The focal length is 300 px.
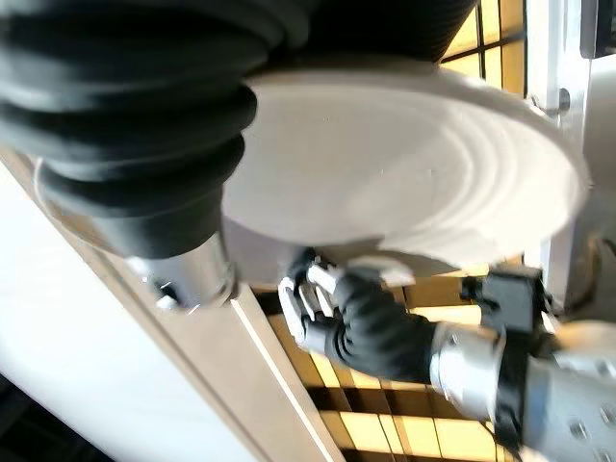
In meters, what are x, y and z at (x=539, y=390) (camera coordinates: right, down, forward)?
(0.129, 0.076, 0.159)

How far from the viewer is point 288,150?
205 millimetres

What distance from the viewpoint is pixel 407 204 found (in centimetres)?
24.3

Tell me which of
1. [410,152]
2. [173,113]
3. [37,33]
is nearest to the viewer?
[37,33]

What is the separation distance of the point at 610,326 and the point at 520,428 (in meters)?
0.082

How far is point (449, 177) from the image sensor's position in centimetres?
21.3

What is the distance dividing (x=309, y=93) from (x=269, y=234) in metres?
0.150

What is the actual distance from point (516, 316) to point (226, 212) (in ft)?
0.786

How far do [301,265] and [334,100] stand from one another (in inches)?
6.56

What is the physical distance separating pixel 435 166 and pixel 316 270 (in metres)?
0.131

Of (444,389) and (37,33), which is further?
(444,389)

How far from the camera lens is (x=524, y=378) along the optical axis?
16.6 centimetres

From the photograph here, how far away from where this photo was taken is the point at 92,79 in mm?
75

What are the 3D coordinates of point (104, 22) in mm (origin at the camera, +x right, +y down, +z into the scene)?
(-43, -50, 68)

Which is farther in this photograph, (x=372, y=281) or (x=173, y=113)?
(x=372, y=281)

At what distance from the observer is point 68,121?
84mm

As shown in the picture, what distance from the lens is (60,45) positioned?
0.222 ft

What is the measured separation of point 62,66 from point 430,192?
224mm

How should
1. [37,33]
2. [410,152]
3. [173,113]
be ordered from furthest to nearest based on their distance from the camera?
[410,152]
[173,113]
[37,33]

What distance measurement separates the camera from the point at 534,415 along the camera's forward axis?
0.515ft

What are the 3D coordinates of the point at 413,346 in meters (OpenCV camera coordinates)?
(0.084, 0.071, 0.215)

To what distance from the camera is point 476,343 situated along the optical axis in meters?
0.194
